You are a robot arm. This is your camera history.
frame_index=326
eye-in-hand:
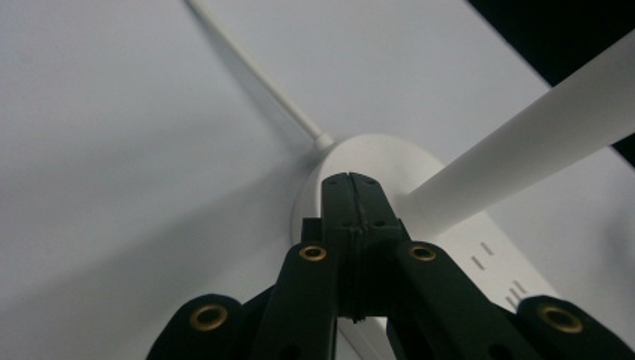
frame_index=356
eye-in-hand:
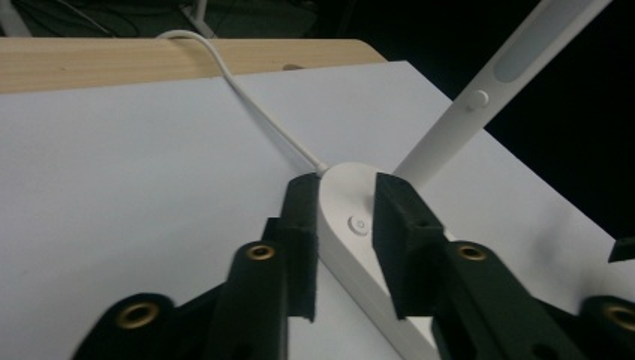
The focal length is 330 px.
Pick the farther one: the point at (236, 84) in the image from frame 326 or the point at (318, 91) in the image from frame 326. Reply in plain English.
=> Of the point at (236, 84) in the image from frame 326 and the point at (318, 91) in the image from frame 326, the one with the larger depth is the point at (318, 91) in the image from frame 326.
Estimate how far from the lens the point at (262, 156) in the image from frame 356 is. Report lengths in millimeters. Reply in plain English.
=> The point at (262, 156) in the image from frame 356 sits 275 mm from the camera.
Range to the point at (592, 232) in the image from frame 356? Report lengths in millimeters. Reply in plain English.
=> The distance from the camera to the point at (592, 232) in the image from frame 356 is 457 mm.
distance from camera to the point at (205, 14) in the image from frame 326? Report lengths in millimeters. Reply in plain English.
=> The distance from the camera to the point at (205, 14) in the image from frame 326 is 195 mm.
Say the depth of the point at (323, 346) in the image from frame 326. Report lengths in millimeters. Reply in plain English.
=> Seen from the camera, the point at (323, 346) in the image from frame 326 lies at a depth of 48 mm.
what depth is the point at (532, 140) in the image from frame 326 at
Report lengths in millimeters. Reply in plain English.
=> The camera's distance to the point at (532, 140) in the image from frame 326 comes out to 96 mm.
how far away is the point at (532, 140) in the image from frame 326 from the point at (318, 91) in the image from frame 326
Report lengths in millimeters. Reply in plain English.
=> The straight-line distance between the point at (318, 91) in the image from frame 326 and the point at (532, 140) in the image from frame 326 is 140 mm.
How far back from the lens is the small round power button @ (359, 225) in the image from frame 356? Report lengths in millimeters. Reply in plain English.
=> Measured from the camera, the small round power button @ (359, 225) in the image from frame 356 is 226 mm away.
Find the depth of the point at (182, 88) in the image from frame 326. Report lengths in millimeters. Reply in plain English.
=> The distance between the lens and the point at (182, 88) in the image from frame 326 is 167 mm.
